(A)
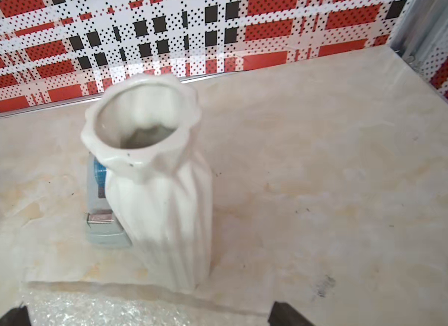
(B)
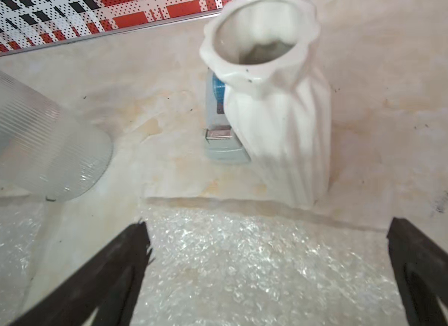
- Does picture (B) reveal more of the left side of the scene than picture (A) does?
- yes
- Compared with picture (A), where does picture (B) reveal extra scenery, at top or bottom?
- bottom
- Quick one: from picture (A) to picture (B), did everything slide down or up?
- up
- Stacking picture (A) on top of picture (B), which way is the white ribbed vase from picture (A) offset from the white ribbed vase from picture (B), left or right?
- left
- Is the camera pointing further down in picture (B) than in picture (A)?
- yes
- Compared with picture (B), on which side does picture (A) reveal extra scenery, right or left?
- right
